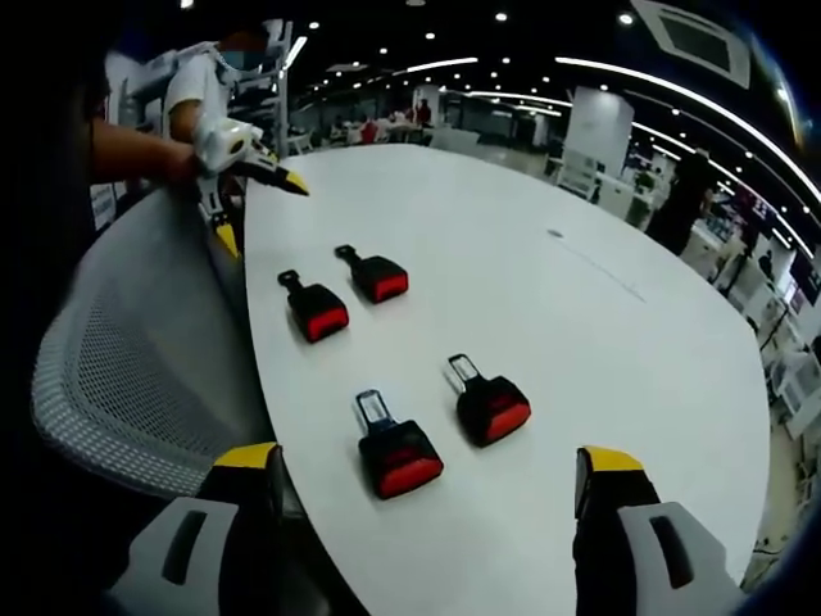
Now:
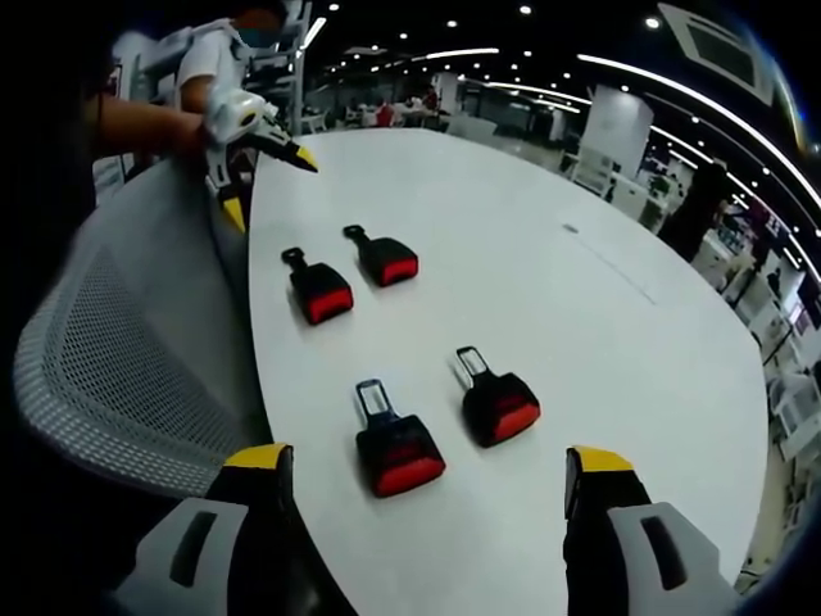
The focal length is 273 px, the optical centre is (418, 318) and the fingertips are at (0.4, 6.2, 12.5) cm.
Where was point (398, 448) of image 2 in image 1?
[398, 452]
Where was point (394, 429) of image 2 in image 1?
[393, 434]
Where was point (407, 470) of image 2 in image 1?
[407, 472]
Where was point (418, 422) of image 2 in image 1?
[416, 427]
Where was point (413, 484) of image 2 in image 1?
[414, 485]
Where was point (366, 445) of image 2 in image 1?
[368, 451]
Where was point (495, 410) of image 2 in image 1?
[487, 411]
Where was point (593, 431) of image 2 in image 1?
[585, 426]
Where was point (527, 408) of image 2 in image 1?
[518, 408]
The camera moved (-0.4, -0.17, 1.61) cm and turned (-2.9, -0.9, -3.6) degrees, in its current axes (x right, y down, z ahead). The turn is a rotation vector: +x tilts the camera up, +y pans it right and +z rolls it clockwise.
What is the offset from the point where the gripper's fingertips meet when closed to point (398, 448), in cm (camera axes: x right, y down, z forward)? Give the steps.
Same point in image 1: (398, 452)
Lens distortion: small
Corrected for the turn = (398, 452) rotated by (2.9, 0.9, 3.6) degrees = (395, 434)
Parallax in y = 434 − 448 = -14 px
Pixels from centre = 434 − 318 = 116 px
Depth = (focal length × move down − pixels from centre × move ahead) / parallax = (273 × (-0.17) − 116 × 1.61) / (-14) = (-46.41 − 186.76) / (-14) = -233.17 / (-14) = 16.7 cm
Right of the camera ≈ -1.3 cm
Down from the camera ≈ 8.7 cm
From the fingertips = (right, down, depth) − fingertips = (-1.3, 8.7, 16.7) − (0.4, 6.2, 12.5) = (-1.7, 2.5, 4.2) cm
Would the fingertips close on that exact spot? no
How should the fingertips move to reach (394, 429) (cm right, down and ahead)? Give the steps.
Same point in image 1: (393, 434)
Lens distortion: too large to triangulate
Depth by eye ≈ 17.3 cm
Right of the camera ≈ -1.6 cm
Down from the camera ≈ 7.4 cm
From the fingertips = (right, down, depth) − fingertips = (-1.6, 7.4, 17.3) − (0.4, 6.2, 12.5) = (-2.0, 1.2, 4.8) cm
Would the fingertips close on that exact spot? no
